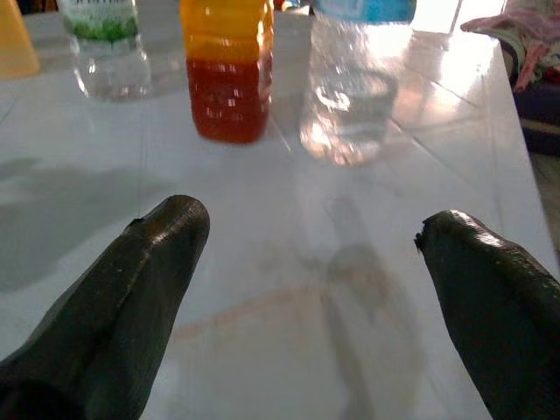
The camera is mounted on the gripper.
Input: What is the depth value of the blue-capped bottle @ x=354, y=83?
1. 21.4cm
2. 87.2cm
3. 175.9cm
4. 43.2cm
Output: 1.
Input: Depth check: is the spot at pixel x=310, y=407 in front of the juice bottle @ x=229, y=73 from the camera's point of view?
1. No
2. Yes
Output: 2.
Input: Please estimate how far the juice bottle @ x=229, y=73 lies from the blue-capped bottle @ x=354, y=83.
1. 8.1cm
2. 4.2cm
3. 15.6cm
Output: 1.
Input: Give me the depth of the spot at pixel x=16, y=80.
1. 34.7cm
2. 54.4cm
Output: 1.
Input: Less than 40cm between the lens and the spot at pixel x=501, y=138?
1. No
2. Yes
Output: 2.
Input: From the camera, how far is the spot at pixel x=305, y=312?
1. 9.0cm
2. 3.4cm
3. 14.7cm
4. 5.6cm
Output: 3.
